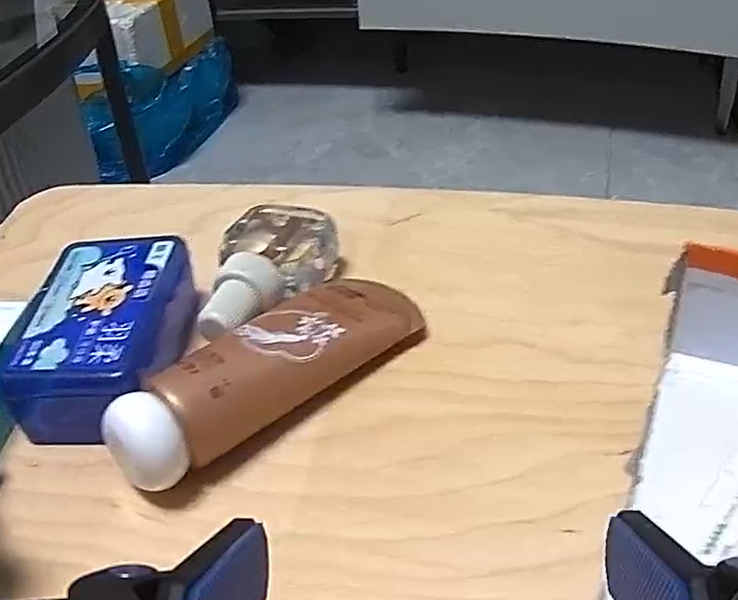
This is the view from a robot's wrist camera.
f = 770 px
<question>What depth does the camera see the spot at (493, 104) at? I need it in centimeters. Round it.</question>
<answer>Roughly 133 centimeters.</answer>
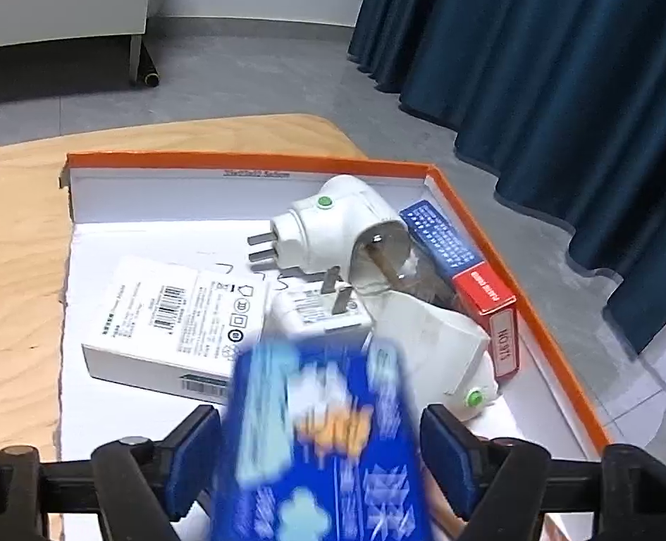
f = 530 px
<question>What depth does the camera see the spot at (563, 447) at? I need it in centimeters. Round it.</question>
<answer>Roughly 23 centimeters.</answer>
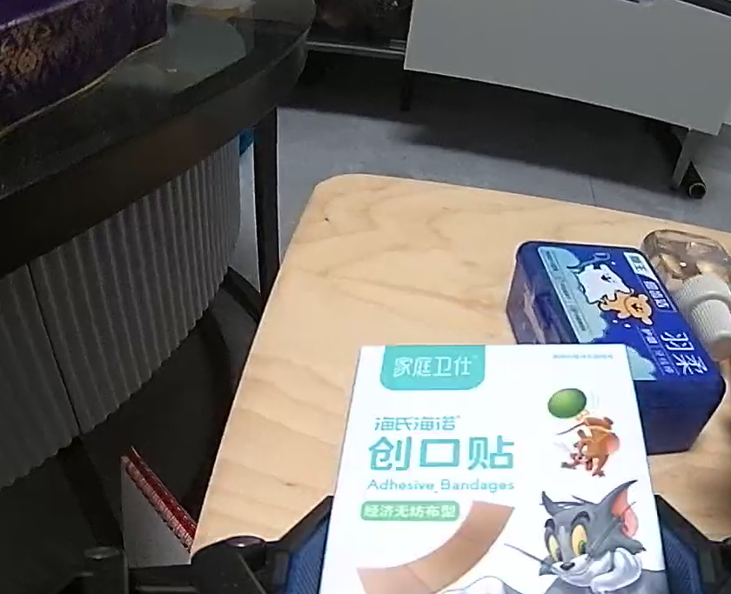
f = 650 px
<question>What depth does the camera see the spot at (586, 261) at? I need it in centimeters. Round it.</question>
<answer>Roughly 24 centimeters.</answer>
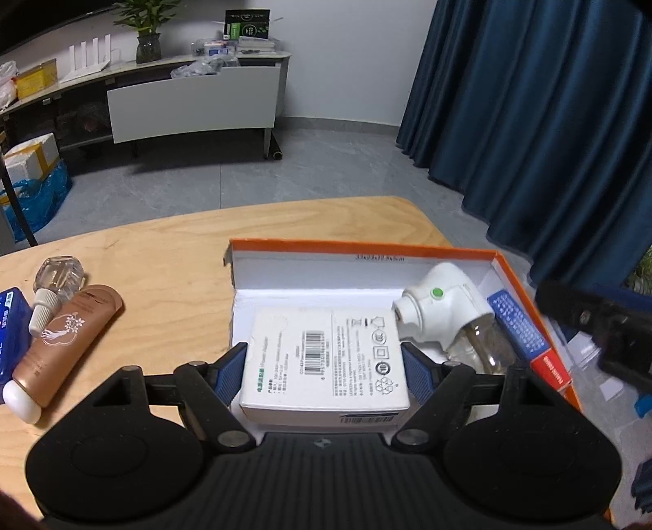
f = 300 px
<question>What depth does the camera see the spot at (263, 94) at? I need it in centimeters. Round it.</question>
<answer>Roughly 88 centimeters.</answer>
